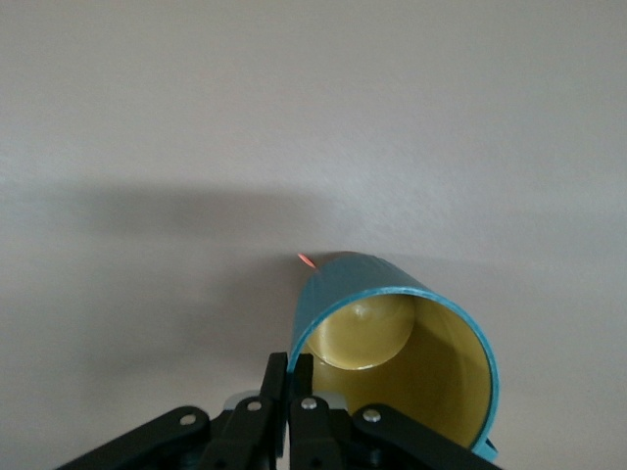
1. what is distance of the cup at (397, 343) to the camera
~0.238 m.
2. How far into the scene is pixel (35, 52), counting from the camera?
~0.219 m.
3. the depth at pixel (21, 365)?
~0.234 m.
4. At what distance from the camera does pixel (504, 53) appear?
~0.238 m.
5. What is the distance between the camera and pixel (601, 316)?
~0.258 m.
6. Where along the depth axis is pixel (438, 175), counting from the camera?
~0.242 m.
